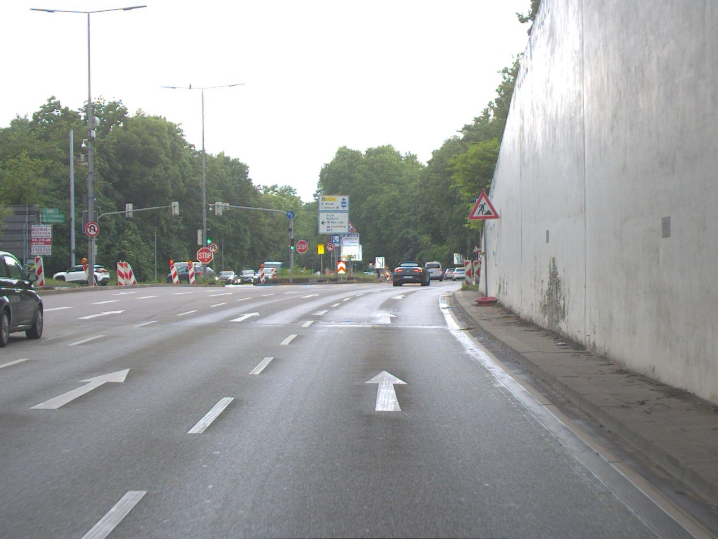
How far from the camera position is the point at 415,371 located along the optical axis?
745 inches

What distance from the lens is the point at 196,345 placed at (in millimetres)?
22789

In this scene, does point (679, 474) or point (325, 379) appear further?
point (325, 379)

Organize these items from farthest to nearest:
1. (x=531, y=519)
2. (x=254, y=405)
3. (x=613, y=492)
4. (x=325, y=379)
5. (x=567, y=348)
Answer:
(x=567, y=348) → (x=325, y=379) → (x=254, y=405) → (x=613, y=492) → (x=531, y=519)

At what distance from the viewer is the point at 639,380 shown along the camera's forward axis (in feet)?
53.8

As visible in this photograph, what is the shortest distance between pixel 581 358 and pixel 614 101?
133 inches

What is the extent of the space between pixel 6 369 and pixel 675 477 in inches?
379

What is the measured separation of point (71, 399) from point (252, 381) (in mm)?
2918

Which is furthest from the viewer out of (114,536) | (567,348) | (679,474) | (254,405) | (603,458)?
(567,348)

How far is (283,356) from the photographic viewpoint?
21.0 metres

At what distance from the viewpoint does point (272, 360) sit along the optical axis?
2012cm

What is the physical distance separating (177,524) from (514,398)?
782 centimetres

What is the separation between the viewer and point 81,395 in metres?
15.0

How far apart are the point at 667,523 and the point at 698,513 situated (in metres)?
0.32

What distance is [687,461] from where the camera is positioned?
10.2 meters

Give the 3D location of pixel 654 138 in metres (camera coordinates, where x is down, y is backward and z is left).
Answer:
(-1.44, -16.98, -3.28)

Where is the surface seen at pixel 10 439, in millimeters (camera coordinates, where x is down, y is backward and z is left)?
(1261, -11528, 2608)

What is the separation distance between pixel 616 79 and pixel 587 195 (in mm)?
3047

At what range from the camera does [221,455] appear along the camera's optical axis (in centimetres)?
1101

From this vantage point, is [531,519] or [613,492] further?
[613,492]

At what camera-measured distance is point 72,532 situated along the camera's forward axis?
26.1 feet

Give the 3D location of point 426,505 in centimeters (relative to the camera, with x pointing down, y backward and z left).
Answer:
(140, -915, -40)

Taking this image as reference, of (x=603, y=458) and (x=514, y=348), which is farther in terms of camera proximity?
(x=514, y=348)
